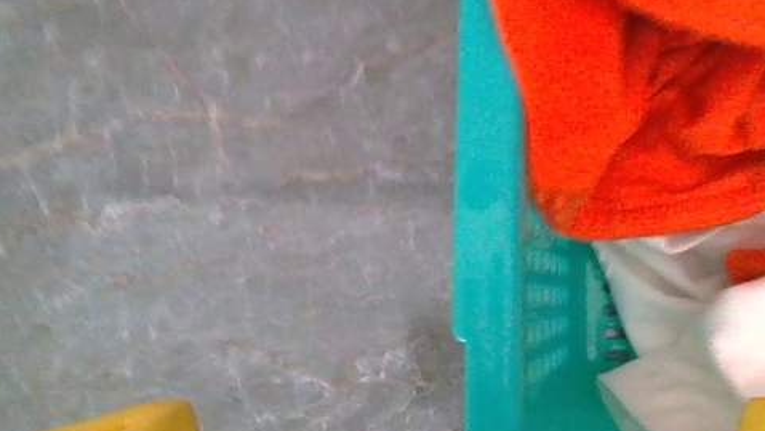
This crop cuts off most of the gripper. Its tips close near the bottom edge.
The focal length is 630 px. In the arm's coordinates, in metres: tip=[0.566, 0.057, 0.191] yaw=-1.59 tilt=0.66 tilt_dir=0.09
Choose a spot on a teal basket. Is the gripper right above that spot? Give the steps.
Teal basket: pixel (492, 294)
Spot straight below the gripper: (488, 386)
Offset right in the image ≈ 0.001 m
Offset up in the image ≈ 0.022 m
Image right, in the arm's axes = (cos(yaw), sin(yaw)) = (cos(-1.59), sin(-1.59)) = (-0.019, -1.000)
Image up, in the arm's axes = (-sin(yaw), cos(yaw)) = (1.000, -0.019)
Move = offset right × image right + offset up × image up = 0.001 × (-0.019, -1.000) + 0.022 × (1.000, -0.019) = (0.022, -0.001) m
Goal = tip + move = (0.566, 0.057) + (0.022, -0.001) = (0.588, 0.056) m
Distance to move = √(0.022² + (-0.001)²) = 0.022 m
Lined up (within 0.02 m)? 0.022 ≥ 0.02, so no
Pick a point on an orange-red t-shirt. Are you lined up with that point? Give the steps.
Orange-red t-shirt: pixel (748, 23)
Spot straight below the gripper: (488, 386)
Offset right in the image ≈ 0.063 m
Offset up in the image ≈ 0.086 m
Image right, in the arm's axes = (cos(yaw), sin(yaw)) = (cos(-1.59), sin(-1.59)) = (-0.019, -1.000)
Image up, in the arm's axes = (-sin(yaw), cos(yaw)) = (1.000, -0.019)
Move = offset right × image right + offset up × image up = 0.063 × (-0.019, -1.000) + 0.086 × (1.000, -0.019) = (0.085, -0.065) m
Goal = tip + move = (0.566, 0.057) + (0.085, -0.065) = (0.651, -0.008) m
Distance to move = √(0.085² + (-0.065)²) = 0.107 m
Lined up (within 0.02 m)? 0.107 ≥ 0.02, so no
